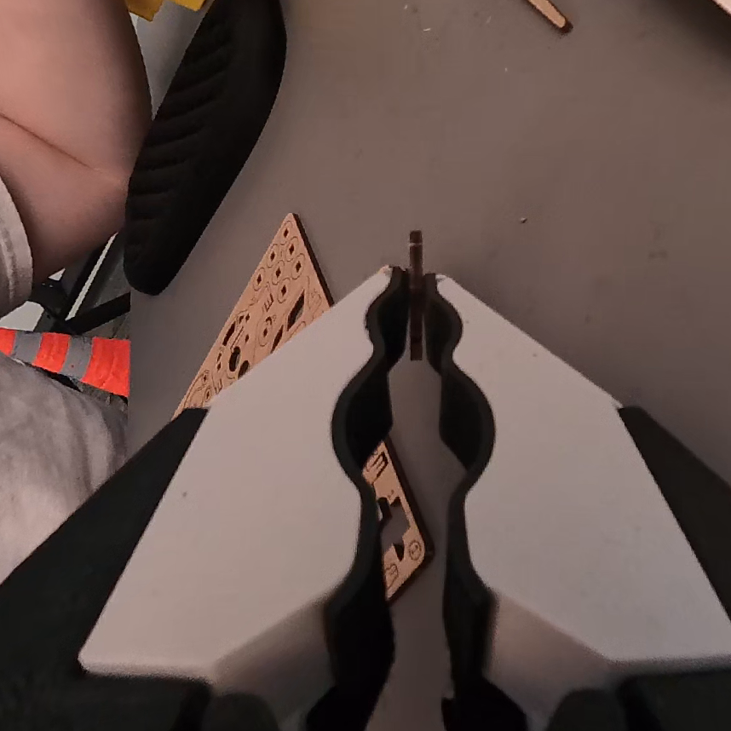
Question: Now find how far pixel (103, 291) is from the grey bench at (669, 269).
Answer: Around 2224 millimeters

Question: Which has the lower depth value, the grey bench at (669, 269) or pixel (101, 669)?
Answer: Pixel (101, 669)

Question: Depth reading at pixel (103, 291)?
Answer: Around 2176 millimeters

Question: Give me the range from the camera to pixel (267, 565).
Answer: Around 76 millimeters

